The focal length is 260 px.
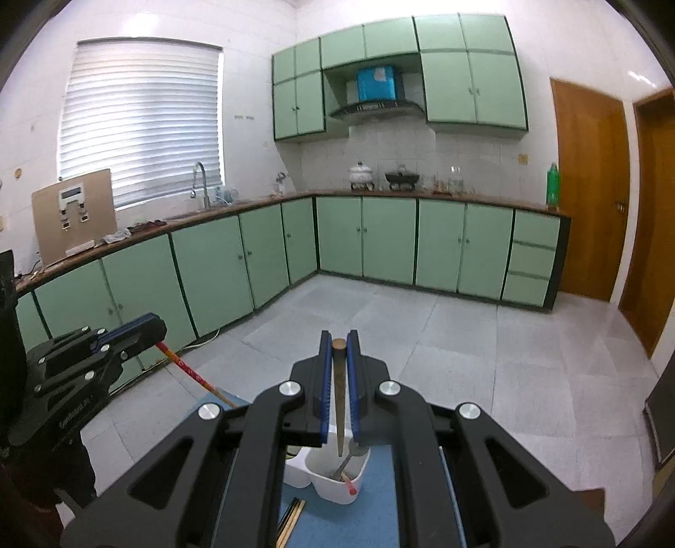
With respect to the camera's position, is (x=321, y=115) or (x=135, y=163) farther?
(x=321, y=115)

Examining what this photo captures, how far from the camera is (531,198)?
1707mm

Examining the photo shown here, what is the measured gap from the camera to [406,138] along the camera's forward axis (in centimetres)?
210.7

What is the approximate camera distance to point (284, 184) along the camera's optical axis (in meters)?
2.473

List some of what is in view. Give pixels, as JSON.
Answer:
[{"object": "plain brown chopstick", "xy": [340, 399]}, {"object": "metal spoon", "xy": [352, 457]}]

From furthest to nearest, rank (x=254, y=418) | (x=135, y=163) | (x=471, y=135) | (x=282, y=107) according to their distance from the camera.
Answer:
(x=282, y=107)
(x=471, y=135)
(x=135, y=163)
(x=254, y=418)

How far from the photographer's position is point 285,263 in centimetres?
204.4

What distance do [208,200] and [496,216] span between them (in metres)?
2.094

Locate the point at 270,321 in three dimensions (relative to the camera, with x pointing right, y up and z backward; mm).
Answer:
(-474, -311, -1743)

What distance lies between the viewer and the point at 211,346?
1453 mm

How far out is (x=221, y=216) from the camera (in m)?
1.436

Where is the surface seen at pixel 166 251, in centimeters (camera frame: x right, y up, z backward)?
(-93.4, 13.7, -117.6)

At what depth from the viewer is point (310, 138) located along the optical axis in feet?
7.771

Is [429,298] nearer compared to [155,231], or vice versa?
[155,231]

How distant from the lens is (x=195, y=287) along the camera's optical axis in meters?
1.369

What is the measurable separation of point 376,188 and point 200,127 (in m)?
1.727

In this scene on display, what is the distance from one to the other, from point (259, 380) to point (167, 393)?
531 mm

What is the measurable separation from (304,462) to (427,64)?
2256mm
